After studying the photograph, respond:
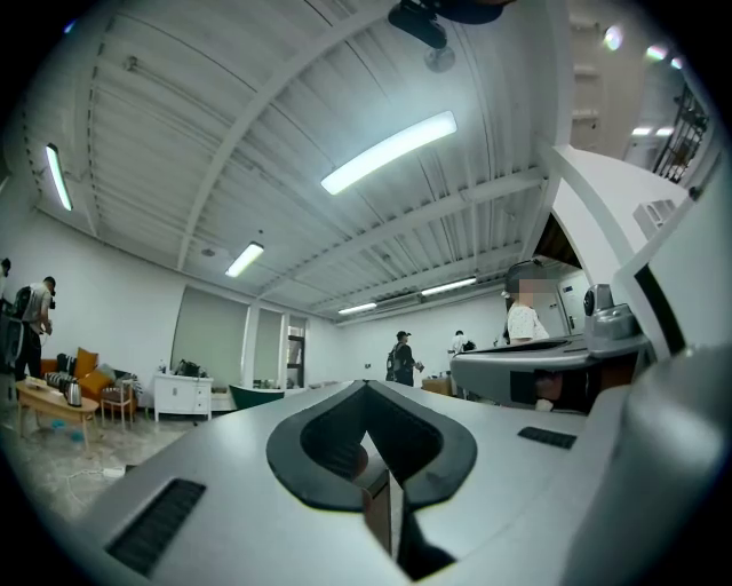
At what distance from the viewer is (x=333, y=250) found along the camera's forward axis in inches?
104.06

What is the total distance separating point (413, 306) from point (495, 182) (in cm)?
355.9

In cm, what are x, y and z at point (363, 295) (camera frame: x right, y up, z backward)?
(-6.5, -4.0, -427.8)

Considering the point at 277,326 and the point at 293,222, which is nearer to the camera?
the point at 293,222

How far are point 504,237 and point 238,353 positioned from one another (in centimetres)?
589.2

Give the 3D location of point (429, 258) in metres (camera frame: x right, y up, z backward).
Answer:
(1.186, 0.675, -3.065)

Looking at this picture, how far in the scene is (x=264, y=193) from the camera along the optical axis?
1597 mm

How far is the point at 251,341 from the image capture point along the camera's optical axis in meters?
3.547

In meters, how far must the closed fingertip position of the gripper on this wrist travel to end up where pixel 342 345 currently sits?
5.986

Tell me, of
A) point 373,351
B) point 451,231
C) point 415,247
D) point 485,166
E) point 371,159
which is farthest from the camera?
point 373,351

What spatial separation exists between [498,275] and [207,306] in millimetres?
6850

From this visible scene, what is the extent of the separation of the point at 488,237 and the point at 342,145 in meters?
2.650

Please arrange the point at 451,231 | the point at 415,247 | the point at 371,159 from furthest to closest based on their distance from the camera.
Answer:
the point at 415,247
the point at 451,231
the point at 371,159

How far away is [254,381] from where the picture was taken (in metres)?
3.449

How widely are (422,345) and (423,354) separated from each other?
256mm

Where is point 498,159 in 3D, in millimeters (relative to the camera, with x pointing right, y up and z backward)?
(1393, 1420, -1269)

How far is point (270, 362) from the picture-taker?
3.953 meters

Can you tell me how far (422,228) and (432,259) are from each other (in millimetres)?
940

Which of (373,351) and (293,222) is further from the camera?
(373,351)

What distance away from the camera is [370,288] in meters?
4.193

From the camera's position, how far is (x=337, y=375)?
5.448m

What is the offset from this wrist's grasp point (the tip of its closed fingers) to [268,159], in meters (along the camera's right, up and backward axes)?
(-0.922, 1.320, -1.138)

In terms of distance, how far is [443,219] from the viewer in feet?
7.056

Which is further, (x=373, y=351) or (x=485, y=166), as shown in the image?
(x=373, y=351)

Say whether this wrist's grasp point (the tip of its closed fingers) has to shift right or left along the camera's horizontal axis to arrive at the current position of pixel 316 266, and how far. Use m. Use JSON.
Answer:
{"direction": "left", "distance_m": 0.836}

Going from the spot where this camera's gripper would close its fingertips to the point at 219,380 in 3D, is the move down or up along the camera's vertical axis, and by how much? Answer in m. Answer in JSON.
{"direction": "down", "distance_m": 1.754}

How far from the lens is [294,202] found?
1767 mm
